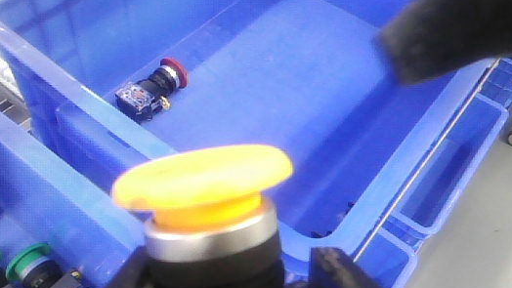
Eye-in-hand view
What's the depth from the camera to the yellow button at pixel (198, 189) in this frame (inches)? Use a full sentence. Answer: The camera is separated from the yellow button at pixel (198, 189) by 3.1in.
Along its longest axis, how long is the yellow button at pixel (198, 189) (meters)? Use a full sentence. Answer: A ruler laid along the yellow button at pixel (198, 189) would read about 0.033m.
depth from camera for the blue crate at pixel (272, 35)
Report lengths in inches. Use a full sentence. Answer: In camera coordinates, the blue crate at pixel (272, 35) has a depth of 23.8in.
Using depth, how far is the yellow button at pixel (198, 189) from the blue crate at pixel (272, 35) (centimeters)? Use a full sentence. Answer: In the real scene, the yellow button at pixel (198, 189) and the blue crate at pixel (272, 35) are separated by 55.7cm, point to point.
